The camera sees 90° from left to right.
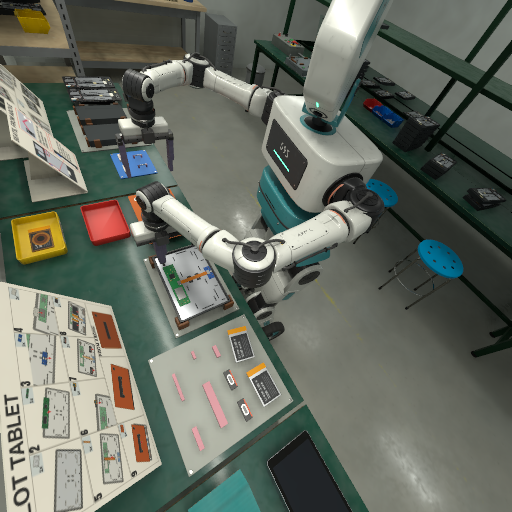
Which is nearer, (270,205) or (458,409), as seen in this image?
(270,205)

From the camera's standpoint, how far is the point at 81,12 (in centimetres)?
284.4

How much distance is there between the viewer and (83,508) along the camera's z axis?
0.389 meters

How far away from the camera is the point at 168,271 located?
0.814m

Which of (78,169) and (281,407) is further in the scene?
(78,169)

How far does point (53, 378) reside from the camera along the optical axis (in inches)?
18.37

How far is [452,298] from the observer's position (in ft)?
7.206

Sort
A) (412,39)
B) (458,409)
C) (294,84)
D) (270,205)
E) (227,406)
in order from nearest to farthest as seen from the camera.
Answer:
(227,406) → (270,205) → (458,409) → (412,39) → (294,84)

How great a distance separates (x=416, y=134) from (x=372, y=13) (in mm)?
1800

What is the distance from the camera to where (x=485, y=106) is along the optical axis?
9.962ft

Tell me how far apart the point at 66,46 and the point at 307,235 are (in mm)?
1728

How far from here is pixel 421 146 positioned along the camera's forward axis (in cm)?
206.5

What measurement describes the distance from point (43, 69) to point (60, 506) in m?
2.731

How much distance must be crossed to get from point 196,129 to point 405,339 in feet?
9.398

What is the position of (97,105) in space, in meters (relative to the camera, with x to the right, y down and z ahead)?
(-0.778, -0.739, 1.253)

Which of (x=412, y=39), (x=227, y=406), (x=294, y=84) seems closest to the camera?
(x=227, y=406)

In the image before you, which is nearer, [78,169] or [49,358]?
[49,358]

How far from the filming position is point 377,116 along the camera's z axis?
7.242 feet

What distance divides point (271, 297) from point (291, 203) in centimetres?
48.7

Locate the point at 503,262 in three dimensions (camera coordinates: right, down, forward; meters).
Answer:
(2.571, 0.068, 2.651)

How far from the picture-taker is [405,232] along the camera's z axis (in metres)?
2.591

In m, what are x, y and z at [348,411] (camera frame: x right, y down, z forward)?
(0.540, 0.908, 1.491)

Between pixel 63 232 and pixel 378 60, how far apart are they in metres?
4.855
